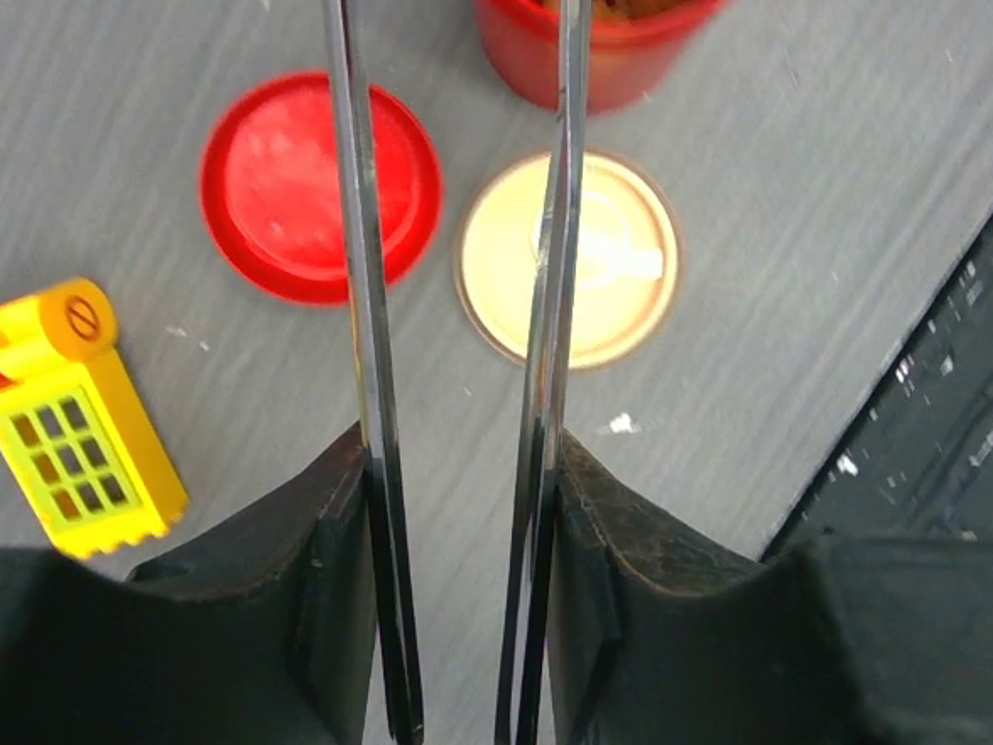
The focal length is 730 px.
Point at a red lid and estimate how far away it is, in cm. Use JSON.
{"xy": [269, 161], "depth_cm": 34.1}
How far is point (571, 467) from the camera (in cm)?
11.1
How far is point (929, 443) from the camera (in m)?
0.372
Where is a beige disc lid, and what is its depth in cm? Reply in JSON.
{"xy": [627, 255], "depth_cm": 36.4}
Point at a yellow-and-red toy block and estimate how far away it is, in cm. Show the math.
Position in the image: (26, 360)
Opposite edges: (6, 304), (105, 552)
Apparent size = √((105 − 6)² + (552 − 304)²) = 267 px
Real size ≈ 13.8 cm
Distance from the camera = focal length × real size / apparent size = 730 × 13.8 / 267 = 37.7 cm
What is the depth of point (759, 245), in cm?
36.8
